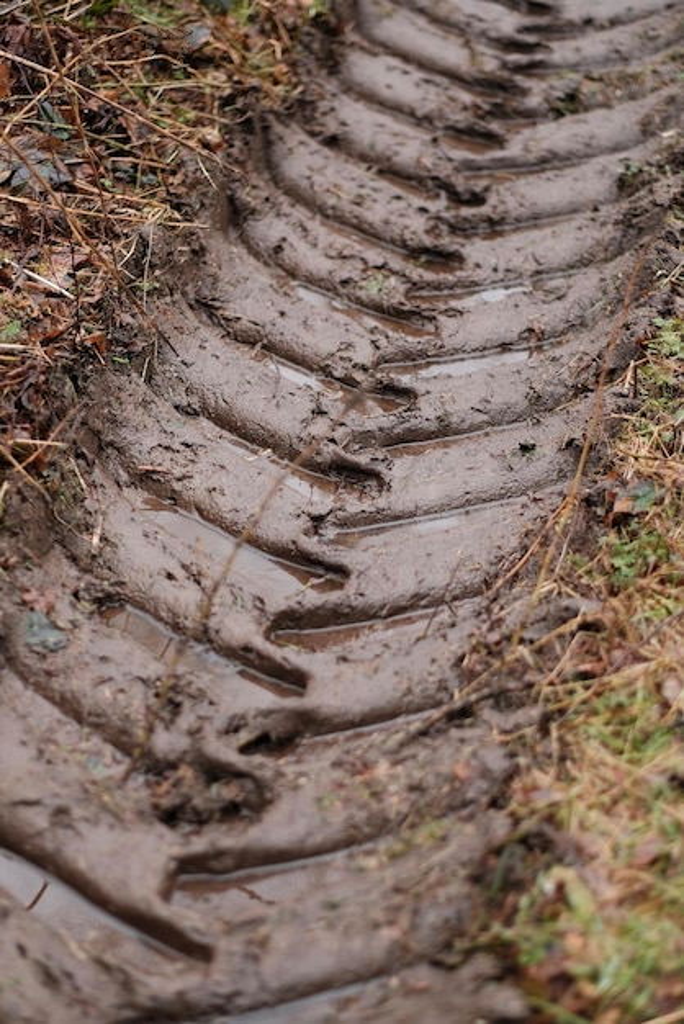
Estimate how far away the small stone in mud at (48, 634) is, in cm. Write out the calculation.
Endpoints: (24, 635), (65, 635)
Real size ≈ 12.6 cm
Apparent size = 65 − 24 = 41 px
Focal length ≈ 1050 px
Distance = focal length × real size / apparent size = 1050 × 12.6 / 41 = 322.7 cm
